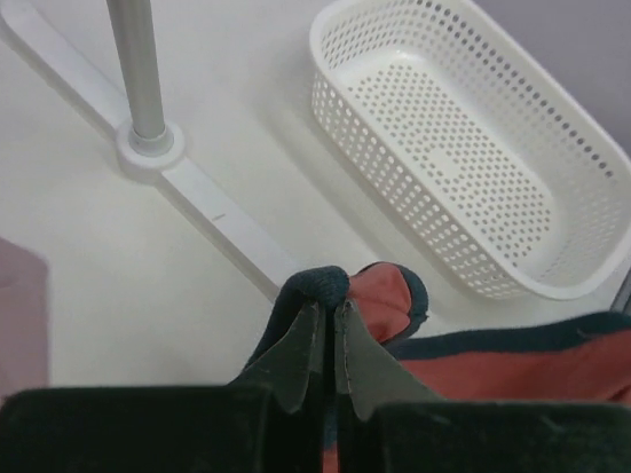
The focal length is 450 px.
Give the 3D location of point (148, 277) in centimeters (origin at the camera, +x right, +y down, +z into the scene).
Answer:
(-13.5, 3.4, 36.4)

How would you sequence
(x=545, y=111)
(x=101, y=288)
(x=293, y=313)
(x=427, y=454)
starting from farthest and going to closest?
(x=545, y=111) > (x=101, y=288) > (x=293, y=313) > (x=427, y=454)

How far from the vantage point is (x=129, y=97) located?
0.331m

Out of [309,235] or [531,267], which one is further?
[531,267]

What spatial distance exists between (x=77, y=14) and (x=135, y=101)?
0.207m

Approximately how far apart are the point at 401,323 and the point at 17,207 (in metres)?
0.335

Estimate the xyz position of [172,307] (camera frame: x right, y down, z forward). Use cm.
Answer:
(-11.4, 5.7, 35.9)

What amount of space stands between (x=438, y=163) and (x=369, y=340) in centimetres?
43.0

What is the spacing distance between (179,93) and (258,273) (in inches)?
8.14

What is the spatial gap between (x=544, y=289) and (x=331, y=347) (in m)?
0.316

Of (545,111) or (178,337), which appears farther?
(545,111)

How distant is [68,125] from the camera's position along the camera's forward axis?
0.403 meters

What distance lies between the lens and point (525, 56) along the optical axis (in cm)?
49.7

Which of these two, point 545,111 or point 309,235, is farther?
point 545,111

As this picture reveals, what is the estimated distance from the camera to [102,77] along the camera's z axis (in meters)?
0.416

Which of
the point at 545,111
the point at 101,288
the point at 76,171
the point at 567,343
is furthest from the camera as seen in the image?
the point at 545,111

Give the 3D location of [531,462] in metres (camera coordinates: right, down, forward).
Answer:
(0.015, 0.015, 0.029)

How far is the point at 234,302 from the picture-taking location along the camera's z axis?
0.373 m

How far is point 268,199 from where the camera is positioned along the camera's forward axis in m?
0.426

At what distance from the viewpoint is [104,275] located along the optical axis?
1.166 feet

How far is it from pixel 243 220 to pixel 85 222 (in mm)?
128

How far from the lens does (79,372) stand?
0.321 metres

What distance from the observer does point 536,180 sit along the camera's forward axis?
1.749 ft
